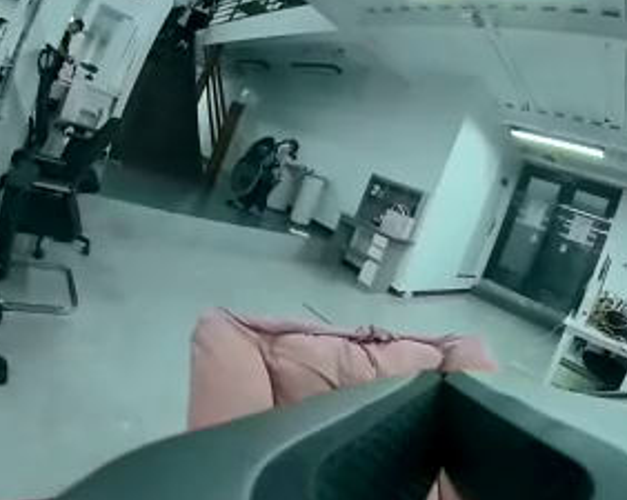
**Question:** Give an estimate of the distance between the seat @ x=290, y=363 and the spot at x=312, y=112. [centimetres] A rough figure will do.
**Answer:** 502 centimetres

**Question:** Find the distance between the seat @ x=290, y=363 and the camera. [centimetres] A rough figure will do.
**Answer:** 54 centimetres

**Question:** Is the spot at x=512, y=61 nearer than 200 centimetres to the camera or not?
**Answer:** no

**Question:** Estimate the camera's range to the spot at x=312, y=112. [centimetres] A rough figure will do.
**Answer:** 502 centimetres

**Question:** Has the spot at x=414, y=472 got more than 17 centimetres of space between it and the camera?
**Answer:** no

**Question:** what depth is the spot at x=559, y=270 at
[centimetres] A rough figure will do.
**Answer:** 402 centimetres

